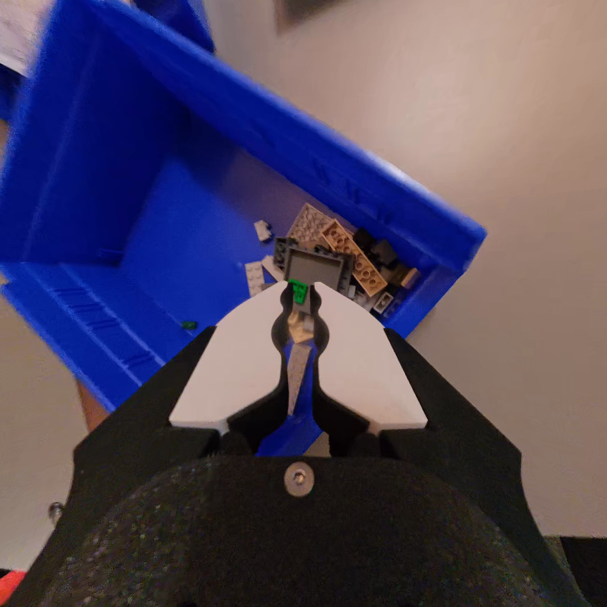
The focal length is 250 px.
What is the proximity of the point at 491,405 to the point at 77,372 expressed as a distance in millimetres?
303

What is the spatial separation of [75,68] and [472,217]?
30.1 cm

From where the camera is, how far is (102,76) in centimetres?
18.9

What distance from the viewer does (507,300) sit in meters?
0.187

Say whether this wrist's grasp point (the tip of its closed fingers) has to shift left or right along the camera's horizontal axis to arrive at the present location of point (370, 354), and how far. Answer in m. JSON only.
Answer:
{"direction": "right", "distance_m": 0.023}

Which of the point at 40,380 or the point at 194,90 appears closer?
the point at 194,90

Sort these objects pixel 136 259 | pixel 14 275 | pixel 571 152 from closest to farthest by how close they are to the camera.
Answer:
pixel 571 152, pixel 14 275, pixel 136 259

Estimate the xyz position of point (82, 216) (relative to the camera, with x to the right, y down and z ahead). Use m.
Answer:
(-0.205, -0.080, 0.235)

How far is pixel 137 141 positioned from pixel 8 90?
0.131 m

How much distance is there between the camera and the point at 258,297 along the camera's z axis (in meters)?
0.111

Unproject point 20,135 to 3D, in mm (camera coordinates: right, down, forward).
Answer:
(-197, -117, 177)

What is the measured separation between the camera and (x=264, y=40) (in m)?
0.223

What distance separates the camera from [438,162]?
19.3 centimetres

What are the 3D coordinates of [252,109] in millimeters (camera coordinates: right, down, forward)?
(-29, -109, 143)

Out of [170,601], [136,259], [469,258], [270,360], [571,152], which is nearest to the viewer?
[170,601]

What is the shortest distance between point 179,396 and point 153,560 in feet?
0.112

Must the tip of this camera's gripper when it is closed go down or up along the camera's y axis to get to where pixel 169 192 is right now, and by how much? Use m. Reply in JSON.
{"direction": "up", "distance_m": 0.106}

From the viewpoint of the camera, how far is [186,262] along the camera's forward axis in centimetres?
26.6

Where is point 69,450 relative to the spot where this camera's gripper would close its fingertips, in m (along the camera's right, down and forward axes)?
(-0.247, 0.165, 0.126)

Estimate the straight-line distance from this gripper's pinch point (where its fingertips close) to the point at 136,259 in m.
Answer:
0.236

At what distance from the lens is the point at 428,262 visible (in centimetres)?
16.4

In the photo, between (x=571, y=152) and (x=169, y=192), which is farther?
(x=169, y=192)

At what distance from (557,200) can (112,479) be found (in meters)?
0.267

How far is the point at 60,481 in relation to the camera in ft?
0.906

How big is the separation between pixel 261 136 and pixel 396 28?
139mm

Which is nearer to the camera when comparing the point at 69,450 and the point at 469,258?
the point at 469,258

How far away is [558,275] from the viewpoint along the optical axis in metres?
0.177
